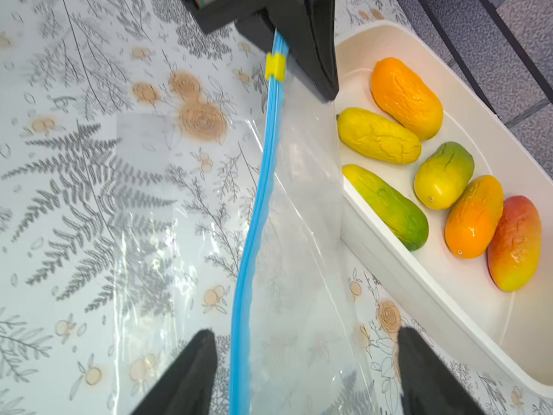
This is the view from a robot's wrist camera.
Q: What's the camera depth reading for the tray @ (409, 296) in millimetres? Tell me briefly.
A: Maybe 289 mm.
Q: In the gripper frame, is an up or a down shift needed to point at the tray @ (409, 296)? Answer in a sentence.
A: Move the gripper down.
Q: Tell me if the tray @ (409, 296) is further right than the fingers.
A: yep
